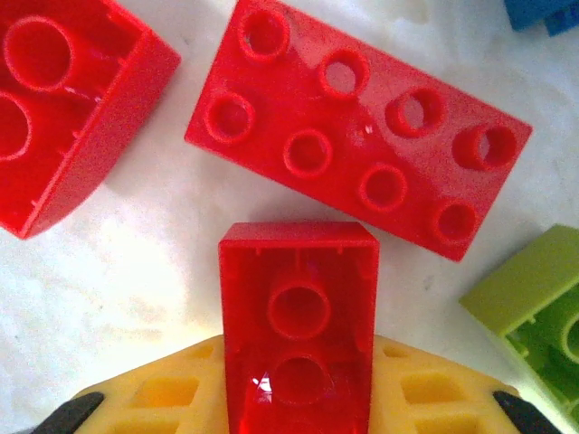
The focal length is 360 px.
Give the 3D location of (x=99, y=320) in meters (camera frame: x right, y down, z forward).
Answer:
(-0.053, 0.027, 0.097)

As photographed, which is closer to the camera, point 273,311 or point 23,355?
point 273,311

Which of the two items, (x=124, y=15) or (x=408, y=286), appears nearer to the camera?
(x=124, y=15)

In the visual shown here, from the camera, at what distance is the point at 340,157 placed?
0.070 metres

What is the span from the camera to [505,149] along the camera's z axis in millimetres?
70

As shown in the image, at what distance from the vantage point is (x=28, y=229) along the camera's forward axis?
69mm

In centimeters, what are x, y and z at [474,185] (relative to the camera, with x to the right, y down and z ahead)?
(3.7, -0.7, 7.2)

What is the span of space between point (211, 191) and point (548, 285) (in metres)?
0.081

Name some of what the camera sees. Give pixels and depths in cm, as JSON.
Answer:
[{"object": "green brick", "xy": [534, 298], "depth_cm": 7.8}, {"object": "small red brick", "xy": [298, 307], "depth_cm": 7.1}, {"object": "red block", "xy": [63, 108], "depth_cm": 6.8}, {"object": "long red brick", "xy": [357, 136], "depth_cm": 7.0}]

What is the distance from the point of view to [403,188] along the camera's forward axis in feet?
0.225

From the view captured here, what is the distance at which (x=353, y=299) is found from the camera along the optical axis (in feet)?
0.233

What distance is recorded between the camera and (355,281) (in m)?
0.070

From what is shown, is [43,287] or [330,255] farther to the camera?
[43,287]

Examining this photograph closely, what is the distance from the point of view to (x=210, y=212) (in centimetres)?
9.2

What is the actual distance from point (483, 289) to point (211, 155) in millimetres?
79

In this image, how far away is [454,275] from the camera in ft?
0.314

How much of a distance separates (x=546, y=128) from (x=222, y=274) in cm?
8.7

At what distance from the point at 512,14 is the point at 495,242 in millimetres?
56
